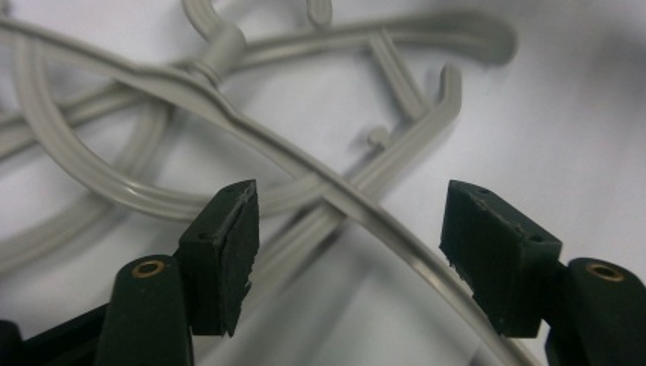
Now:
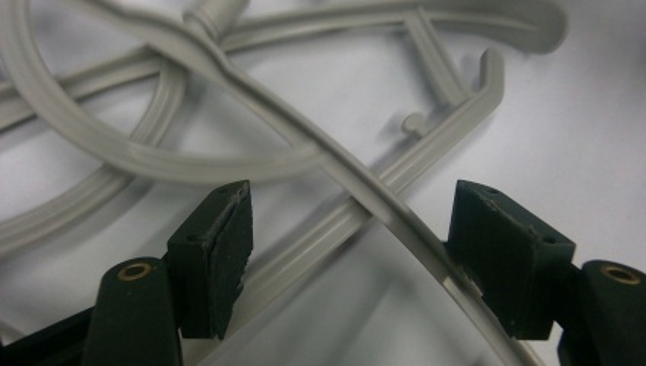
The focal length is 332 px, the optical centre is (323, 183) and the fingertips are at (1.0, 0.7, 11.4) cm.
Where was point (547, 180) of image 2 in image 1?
[506, 183]
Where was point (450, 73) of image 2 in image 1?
[411, 89]
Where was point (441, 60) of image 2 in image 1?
[402, 77]
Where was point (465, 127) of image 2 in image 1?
[425, 138]
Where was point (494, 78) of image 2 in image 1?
[451, 92]
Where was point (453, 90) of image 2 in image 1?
[414, 105]
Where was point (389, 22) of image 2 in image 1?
[356, 43]
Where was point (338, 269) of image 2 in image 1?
[319, 264]
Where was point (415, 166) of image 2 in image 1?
[380, 175]
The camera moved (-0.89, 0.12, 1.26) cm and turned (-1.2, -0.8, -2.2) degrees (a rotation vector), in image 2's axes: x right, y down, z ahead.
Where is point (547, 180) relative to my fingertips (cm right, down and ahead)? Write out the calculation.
In image 1: (506, 183)
Lens distortion: small
With the camera's turn undone = (506, 183) rotated by (1.2, 0.8, 2.2) degrees = (512, 183)
Shift in x = 512 - 547 = -35 px
Pixels from centre = 512 - 323 = 189 px
Depth = (focal length * move right - pixels from centre * move ahead) / shift = (332 * (-0.89) - 189 * 1.26) / (-35) = (-295.48 - 238.14) / (-35) = -533.62 / (-35) = 15.2 cm
Right of the camera = (x - centre x) * depth / focal length = (547 - 323) * 15.2 / 332 = 10.3 cm
Down from the camera = (y - centre y) * depth / focal length = (180 - 183) * 15.2 / 332 = -0.1 cm
Offset = (right, down, depth) - fingertips = (10.3, -0.1, 15.2) - (1.0, 0.7, 11.4) = (9.3, -0.8, 3.8) cm
Would closing now pinch that exact spot? no
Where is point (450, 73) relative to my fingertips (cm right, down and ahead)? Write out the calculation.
In image 1: (411, 89)
Lens distortion: small
With the camera's turn undone = (411, 89) rotated by (1.2, 0.8, 2.2) degrees = (420, 85)
Shift in x = 420 - 450 = -30 px
Pixels from centre = 420 - 323 = 97 px
Depth = (focal length * move right - pixels from centre * move ahead) / shift = (332 * (-0.89) - 97 * 1.26) / (-30) = (-295.48 - 122.22) / (-30) = -417.7 / (-30) = 13.9 cm
Right of the camera = (x - centre x) * depth / focal length = (450 - 323) * 13.9 / 332 = 5.3 cm
Down from the camera = (y - centre y) * depth / focal length = (73 - 183) * 13.9 / 332 = -4.6 cm
Offset = (right, down, depth) - fingertips = (5.3, -4.6, 13.9) - (1.0, 0.7, 11.4) = (4.3, -5.3, 2.5) cm
Would closing now pinch that exact spot? no
